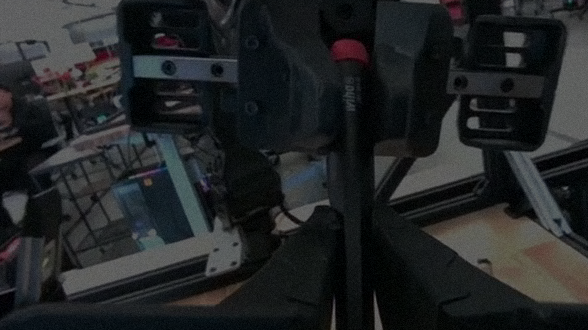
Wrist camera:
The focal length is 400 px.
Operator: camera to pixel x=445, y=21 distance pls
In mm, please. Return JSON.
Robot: {"result_mm": 132}
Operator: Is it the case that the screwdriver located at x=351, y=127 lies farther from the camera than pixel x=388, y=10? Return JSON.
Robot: {"result": false}
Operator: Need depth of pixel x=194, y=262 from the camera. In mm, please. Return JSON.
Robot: {"result_mm": 609}
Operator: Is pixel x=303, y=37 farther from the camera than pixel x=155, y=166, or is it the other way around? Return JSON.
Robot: {"result": "pixel x=155, y=166"}
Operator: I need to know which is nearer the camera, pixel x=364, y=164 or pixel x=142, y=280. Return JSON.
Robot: {"result": "pixel x=364, y=164"}
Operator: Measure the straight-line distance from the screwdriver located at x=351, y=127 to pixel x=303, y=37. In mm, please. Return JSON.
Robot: {"result_mm": 36}
